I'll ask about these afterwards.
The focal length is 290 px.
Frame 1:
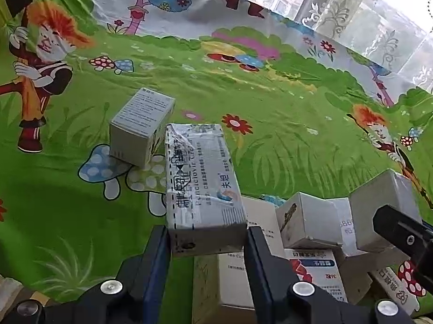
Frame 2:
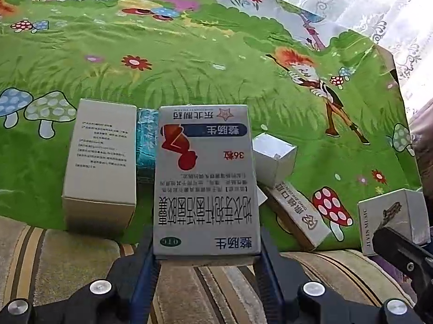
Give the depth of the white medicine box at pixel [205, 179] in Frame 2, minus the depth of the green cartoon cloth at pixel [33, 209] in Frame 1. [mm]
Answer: -95 mm
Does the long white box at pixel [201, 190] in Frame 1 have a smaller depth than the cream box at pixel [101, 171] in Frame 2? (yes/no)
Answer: Yes
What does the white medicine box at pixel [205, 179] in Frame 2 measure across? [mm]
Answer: About 39 mm
